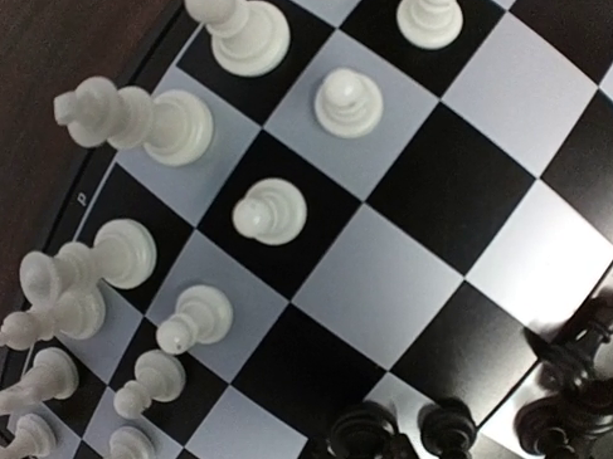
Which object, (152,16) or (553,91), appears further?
(152,16)

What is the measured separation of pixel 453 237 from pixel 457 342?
0.091 feet

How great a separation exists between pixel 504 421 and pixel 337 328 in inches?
2.16

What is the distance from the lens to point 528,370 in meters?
0.099

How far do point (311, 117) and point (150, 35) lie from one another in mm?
54

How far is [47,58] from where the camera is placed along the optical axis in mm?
133

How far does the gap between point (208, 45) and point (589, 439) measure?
14.5 centimetres

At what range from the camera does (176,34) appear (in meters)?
0.106

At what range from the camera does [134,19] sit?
0.125 metres

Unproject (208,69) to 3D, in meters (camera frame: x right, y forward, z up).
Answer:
(-0.027, 0.105, 0.042)

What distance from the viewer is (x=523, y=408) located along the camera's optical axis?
100mm

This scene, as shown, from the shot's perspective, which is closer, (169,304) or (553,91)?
(553,91)

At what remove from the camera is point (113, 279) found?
0.107 m

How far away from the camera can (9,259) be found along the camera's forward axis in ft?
0.474

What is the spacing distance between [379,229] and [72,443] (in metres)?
0.136

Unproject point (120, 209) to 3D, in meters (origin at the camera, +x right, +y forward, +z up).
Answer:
(-0.053, 0.113, 0.006)

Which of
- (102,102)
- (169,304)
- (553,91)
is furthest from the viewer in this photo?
(169,304)

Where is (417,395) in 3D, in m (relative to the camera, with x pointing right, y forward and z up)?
(0.029, 0.105, -0.045)

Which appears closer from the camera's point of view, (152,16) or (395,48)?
(395,48)

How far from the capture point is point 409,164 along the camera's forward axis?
0.099 meters

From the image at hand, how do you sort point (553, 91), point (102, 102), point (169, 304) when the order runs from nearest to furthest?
point (102, 102) < point (553, 91) < point (169, 304)

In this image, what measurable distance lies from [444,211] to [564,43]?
5.6 cm

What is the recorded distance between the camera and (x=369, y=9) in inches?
3.80
